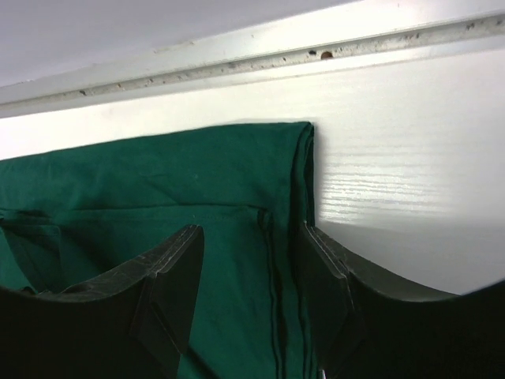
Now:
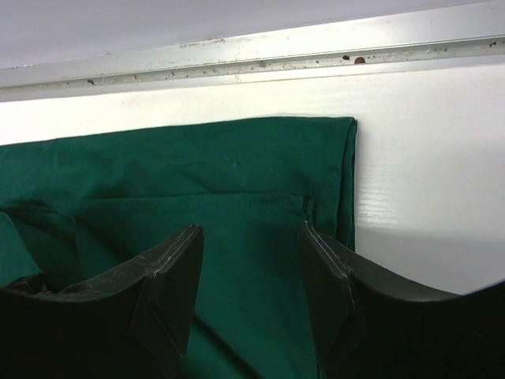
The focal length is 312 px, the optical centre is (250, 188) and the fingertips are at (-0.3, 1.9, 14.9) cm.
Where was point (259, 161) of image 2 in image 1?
[218, 172]
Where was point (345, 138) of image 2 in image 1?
[295, 147]
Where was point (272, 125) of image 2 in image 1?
[228, 133]
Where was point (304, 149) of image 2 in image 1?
[259, 159]
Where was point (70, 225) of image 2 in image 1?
[58, 237]
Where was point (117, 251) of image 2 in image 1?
[100, 261]
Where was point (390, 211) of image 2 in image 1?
[349, 218]
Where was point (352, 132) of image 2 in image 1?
[303, 139]
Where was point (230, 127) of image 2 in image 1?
[192, 137]
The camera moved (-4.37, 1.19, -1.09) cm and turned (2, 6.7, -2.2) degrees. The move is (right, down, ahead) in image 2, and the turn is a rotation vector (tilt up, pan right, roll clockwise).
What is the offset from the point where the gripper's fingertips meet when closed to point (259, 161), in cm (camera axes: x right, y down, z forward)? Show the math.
Match in image 1: (218, 172)
Lens distortion: small
Without the rotation = (218, 172) rotated by (-2, -6.7, 2.2) degrees = (181, 181)
Parallax in x = 181 - 259 = -78 px
Pixels from centre = 181 - 250 = -69 px
Depth = (focal length · move right - pixels from centre · move ahead) / parallax = (312 · (-4.37) - (-69) · (-1.09)) / (-78) = (-1363.44 - 75.21) / (-78) = -1438.65 / (-78) = 18.4 cm
Right of the camera = (x - centre x) · depth / focal length = (259 - 250) · 18.4 / 312 = 0.5 cm
Down from the camera = (y - centre y) · depth / focal length = (161 - 188) · 18.4 / 312 = -1.6 cm
Offset = (right, down, depth) - fingertips = (0.5, -1.6, 18.4) - (-0.3, 1.9, 14.9) = (0.8, -3.5, 3.5) cm
Would closing now pinch that exact spot? no
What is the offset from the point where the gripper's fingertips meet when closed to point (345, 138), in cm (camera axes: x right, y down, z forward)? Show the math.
Match in image 1: (295, 147)
Lens distortion: small
Without the rotation = (295, 147) rotated by (-2, -6.7, 2.2) degrees = (259, 159)
Parallax in x = 259 - 345 = -86 px
Pixels from centre = 259 - 250 = 9 px
Depth = (focal length · move right - pixels from centre · move ahead) / parallax = (312 · (-4.37) - 9 · (-1.09)) / (-86) = (-1363.44 - (-9.81)) / (-86) = -1353.63 / (-86) = 15.7 cm
Right of the camera = (x - centre x) · depth / focal length = (345 - 250) · 15.7 / 312 = 4.8 cm
Down from the camera = (y - centre y) · depth / focal length = (138 - 188) · 15.7 / 312 = -2.5 cm
Offset = (right, down, depth) - fingertips = (4.8, -2.5, 15.7) - (-0.3, 1.9, 14.9) = (5.1, -4.4, 0.8) cm
Would closing now pinch that exact spot? no
